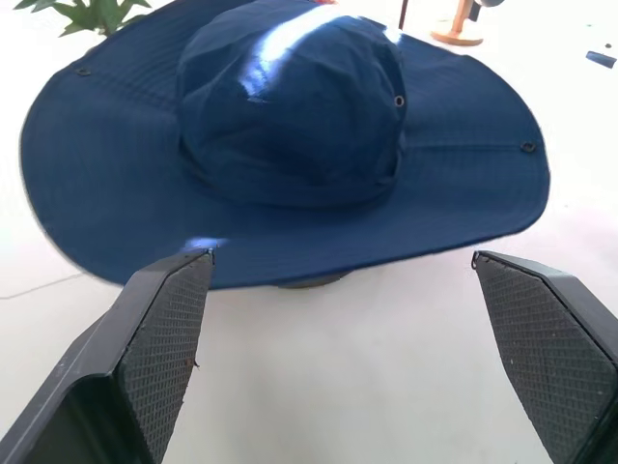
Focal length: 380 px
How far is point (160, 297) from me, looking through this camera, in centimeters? 7.0 centimeters.
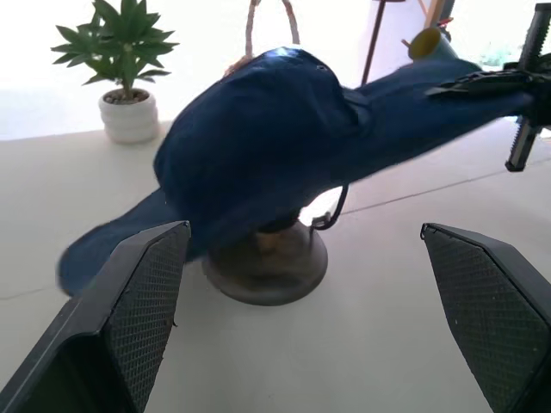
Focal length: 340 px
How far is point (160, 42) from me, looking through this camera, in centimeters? 56.1 centimeters.
